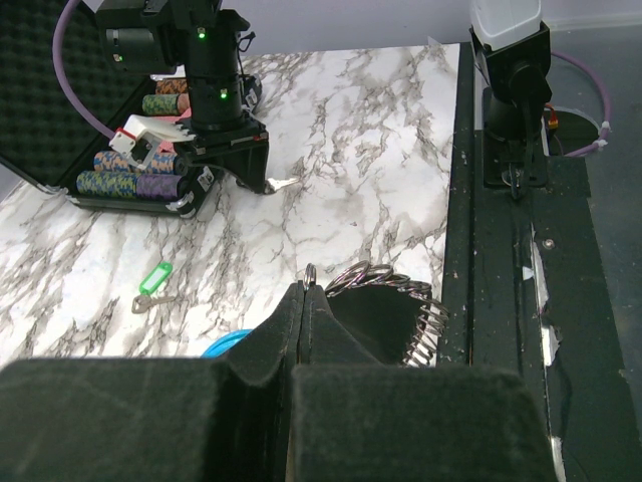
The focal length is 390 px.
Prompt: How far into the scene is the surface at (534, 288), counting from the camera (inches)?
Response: ~15.3in.

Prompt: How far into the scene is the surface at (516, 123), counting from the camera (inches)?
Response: ~18.5in.

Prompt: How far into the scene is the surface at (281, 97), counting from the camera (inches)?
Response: ~26.5in.

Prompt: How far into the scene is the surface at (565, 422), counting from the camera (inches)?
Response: ~12.4in.

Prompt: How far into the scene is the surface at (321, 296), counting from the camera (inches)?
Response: ~5.2in.

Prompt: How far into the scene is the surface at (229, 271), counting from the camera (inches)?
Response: ~18.5in.

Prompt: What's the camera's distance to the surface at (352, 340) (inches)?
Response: ~3.6in.

